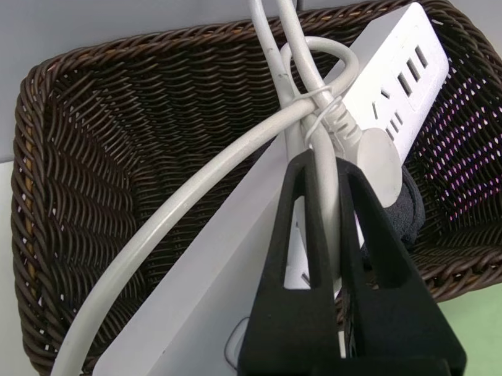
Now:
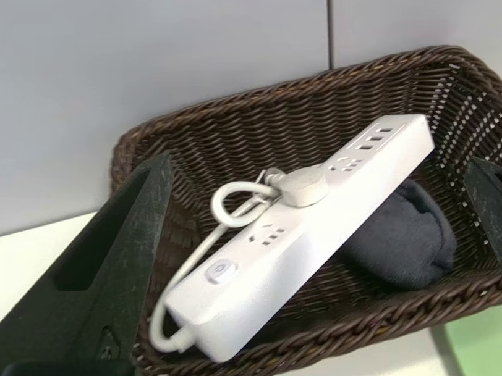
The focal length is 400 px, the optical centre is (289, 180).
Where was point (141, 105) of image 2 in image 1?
[61, 29]
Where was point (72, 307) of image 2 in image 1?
on the gripper
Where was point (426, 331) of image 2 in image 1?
hidden
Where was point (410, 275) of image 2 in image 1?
hidden
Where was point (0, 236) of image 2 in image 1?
out of view
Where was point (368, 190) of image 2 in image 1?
hidden
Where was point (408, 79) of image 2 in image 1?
hidden
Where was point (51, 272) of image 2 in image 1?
on the gripper
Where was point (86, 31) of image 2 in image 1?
out of view
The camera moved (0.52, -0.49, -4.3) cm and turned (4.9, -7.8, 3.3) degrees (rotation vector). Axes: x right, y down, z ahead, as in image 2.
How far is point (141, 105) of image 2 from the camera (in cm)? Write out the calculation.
Match in image 1: (61, 29)
Lens distortion: small
Corrected for the turn = (61, 29) rotated by (-4.9, 7.8, -3.3) degrees = (127, 86)
Parallax in y = 86 - 105 = -19 px
Pixels from centre = 86 - 180 = -94 px
Depth = (focal length * move down - pixels from centre * move ahead) / parallax = (400 * (-0.49) - (-94) * (-4.3)) / (-19) = (-196 - 404.2) / (-19) = -600.2 / (-19) = 31.6 cm
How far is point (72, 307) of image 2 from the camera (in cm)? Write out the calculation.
Match in image 1: it moves with the camera, so can't triangulate
Depth: about 7.0 cm
